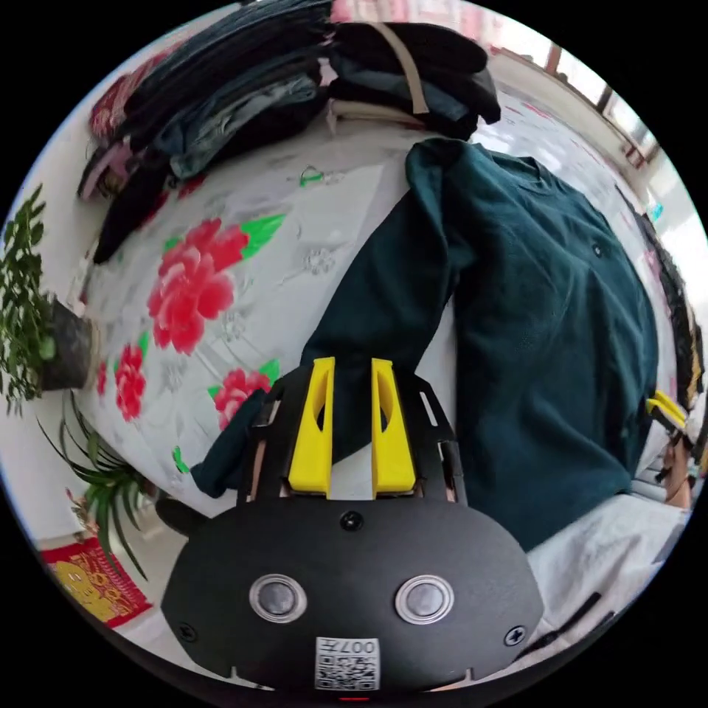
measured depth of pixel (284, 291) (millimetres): 256
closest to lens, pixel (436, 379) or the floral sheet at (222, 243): pixel (436, 379)
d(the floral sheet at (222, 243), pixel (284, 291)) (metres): 0.17
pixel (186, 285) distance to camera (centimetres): 27
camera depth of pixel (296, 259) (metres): 0.26
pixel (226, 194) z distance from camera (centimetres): 29
